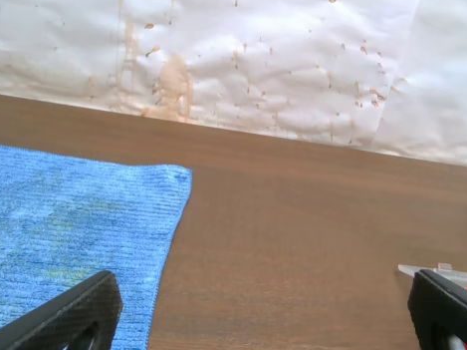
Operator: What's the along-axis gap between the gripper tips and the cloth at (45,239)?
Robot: 16.4 cm.
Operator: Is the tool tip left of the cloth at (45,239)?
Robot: No.
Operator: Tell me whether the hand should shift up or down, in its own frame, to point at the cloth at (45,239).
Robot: Down.
